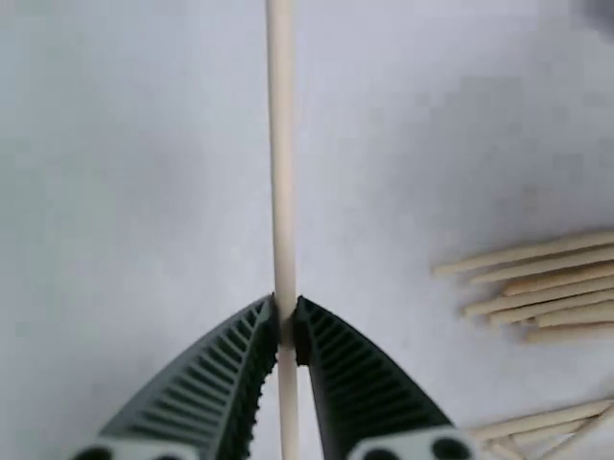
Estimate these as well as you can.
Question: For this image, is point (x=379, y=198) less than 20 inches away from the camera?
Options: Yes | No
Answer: Yes

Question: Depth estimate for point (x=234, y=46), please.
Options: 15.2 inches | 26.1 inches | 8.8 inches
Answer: 8.8 inches

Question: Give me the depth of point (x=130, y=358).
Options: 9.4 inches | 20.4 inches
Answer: 9.4 inches

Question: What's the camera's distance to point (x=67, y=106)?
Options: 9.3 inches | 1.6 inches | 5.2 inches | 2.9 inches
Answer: 9.3 inches

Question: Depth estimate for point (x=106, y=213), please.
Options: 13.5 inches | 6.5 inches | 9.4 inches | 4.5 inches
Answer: 9.4 inches

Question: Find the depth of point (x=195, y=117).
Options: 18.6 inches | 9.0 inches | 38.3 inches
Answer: 9.0 inches

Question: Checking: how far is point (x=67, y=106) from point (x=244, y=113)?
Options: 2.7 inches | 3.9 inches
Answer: 3.9 inches

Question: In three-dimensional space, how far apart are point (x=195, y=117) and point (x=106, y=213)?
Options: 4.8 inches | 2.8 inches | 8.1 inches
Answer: 2.8 inches

